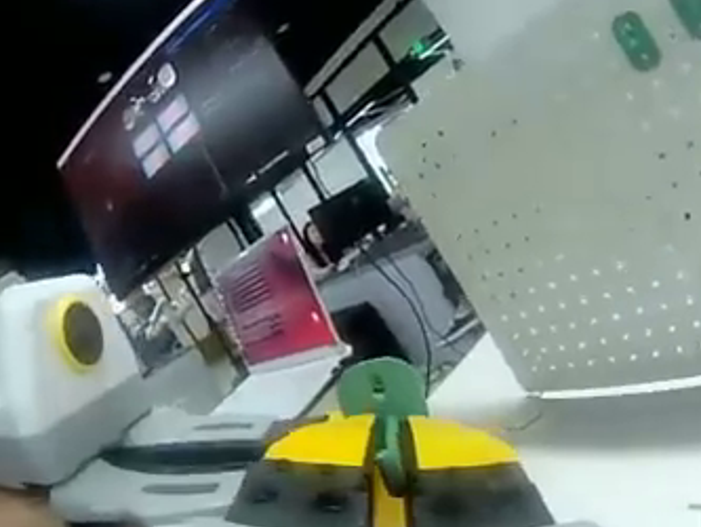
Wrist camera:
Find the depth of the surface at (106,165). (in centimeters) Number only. 79.5
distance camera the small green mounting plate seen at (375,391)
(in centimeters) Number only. 13.5
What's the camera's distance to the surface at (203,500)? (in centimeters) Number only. 11.2
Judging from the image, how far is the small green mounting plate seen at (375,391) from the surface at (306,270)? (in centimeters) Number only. 63.5
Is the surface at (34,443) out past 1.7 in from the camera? yep
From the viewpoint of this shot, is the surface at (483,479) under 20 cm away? yep
